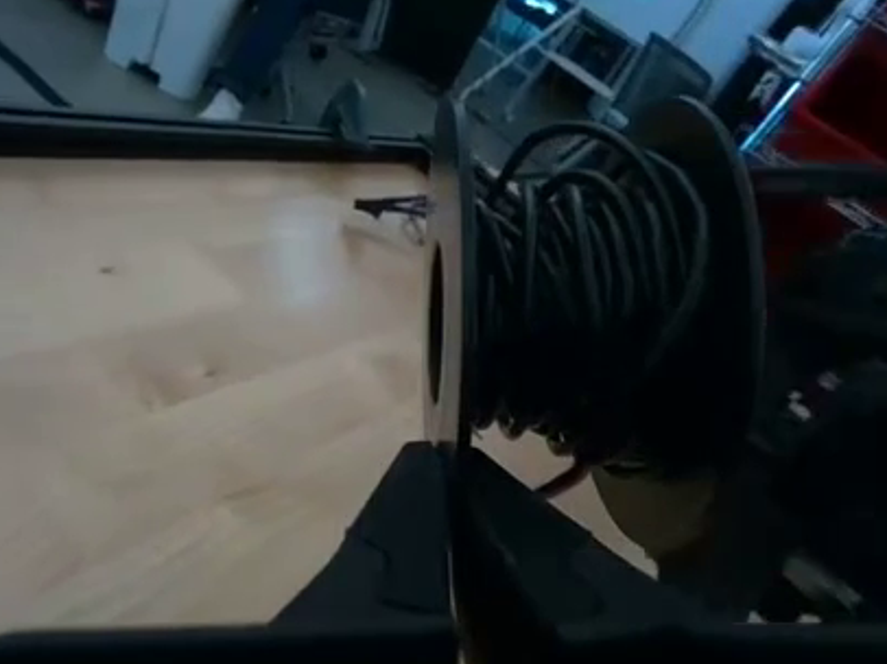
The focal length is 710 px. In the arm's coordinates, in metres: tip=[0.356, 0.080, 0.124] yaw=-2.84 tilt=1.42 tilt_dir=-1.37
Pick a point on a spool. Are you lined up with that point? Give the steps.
Spool: pixel (590, 287)
Spot straight below the gripper: below the image
Gap right in the image: about 0.003 m
Gap up in the image: about 0.013 m
Image right, in the arm's axes = (cos(yaw), sin(yaw)) = (cos(-2.84), sin(-2.84)) = (-0.955, -0.297)
Image up, in the arm's axes = (-sin(yaw), cos(yaw)) = (0.297, -0.955)
Move = gap right * image right + gap up * image up = 0.003 * (-0.955, -0.297) + 0.013 * (0.297, -0.955) = (0.001, -0.013) m
Goal = tip + move = (0.356, 0.080) + (0.001, -0.013) = (0.357, 0.067) m
Distance to move = sqrt(0.001^2 + (-0.013)^2) = 0.013 m
Lined up (within 0.02 m)? 0.013 < 0.02, so yes
